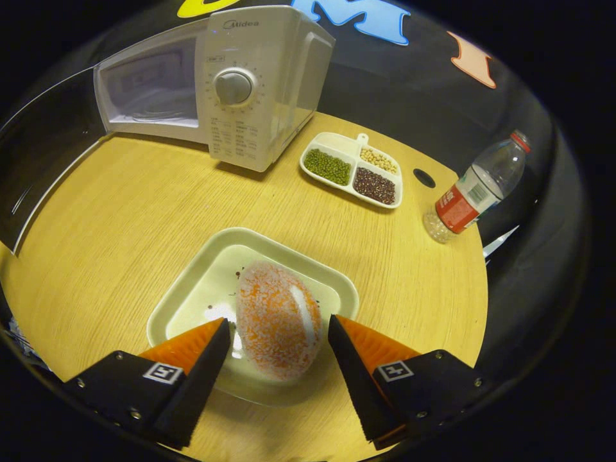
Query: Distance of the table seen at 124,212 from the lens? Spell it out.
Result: Seventeen centimetres.
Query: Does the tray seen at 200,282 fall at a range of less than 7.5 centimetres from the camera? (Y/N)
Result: N.
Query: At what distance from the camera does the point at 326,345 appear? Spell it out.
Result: Fifteen centimetres.
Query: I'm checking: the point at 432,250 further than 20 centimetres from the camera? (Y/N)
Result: Y.
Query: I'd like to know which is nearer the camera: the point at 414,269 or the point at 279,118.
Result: The point at 279,118.
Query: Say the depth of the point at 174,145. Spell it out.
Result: Twenty-five centimetres.
